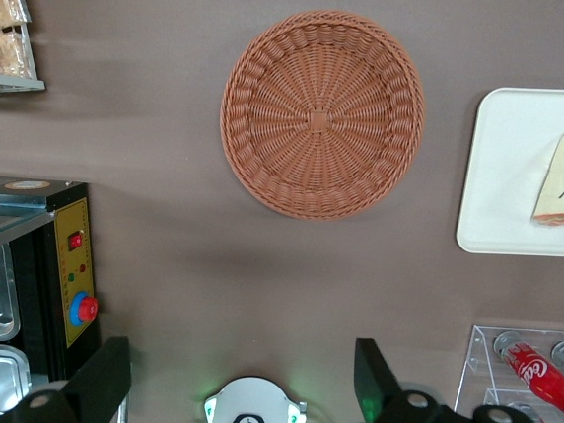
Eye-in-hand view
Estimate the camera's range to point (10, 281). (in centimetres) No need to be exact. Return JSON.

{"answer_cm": 56}

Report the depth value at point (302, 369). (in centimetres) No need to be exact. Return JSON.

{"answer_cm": 73}

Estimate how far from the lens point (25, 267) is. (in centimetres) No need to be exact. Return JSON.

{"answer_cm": 54}

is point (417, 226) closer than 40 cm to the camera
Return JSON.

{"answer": false}

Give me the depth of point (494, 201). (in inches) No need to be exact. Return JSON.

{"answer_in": 25}

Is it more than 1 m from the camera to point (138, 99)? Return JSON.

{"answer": false}

